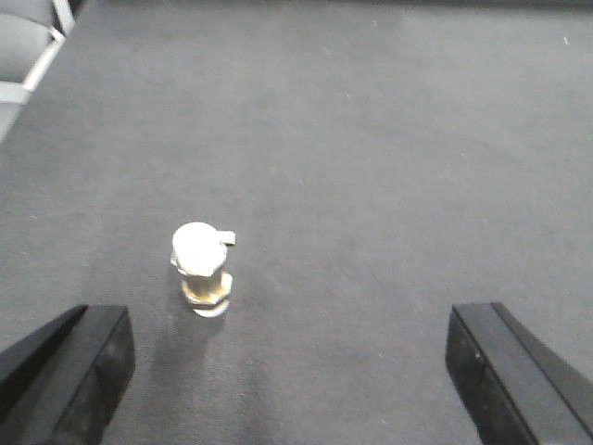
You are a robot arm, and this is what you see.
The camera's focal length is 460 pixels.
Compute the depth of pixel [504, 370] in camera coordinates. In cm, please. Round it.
9
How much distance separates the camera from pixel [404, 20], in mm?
779
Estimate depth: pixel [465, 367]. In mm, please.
99
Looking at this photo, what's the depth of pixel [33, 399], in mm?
81
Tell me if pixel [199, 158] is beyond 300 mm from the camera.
Yes.
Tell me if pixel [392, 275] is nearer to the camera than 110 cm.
Yes.
